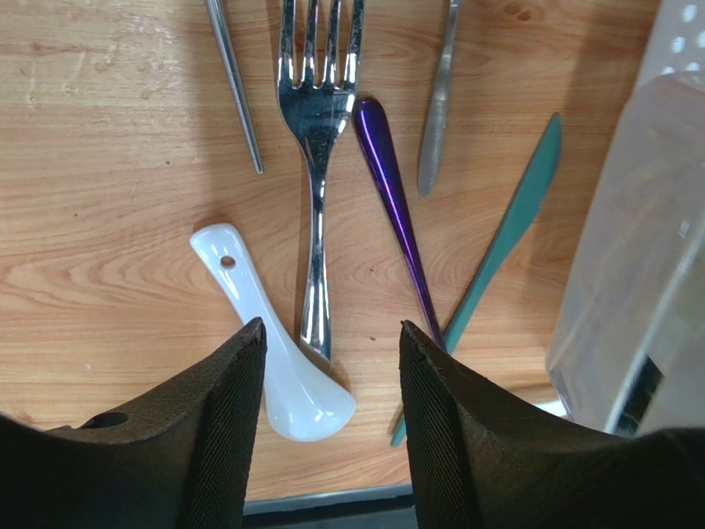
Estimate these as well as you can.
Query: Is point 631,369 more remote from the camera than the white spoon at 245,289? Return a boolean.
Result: false
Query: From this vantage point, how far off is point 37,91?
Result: about 14.3 cm
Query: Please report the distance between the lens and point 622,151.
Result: about 14.0 cm
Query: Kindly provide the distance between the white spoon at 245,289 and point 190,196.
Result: about 4.6 cm
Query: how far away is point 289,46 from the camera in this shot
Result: about 15.0 cm
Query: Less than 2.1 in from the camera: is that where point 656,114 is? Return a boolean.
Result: false
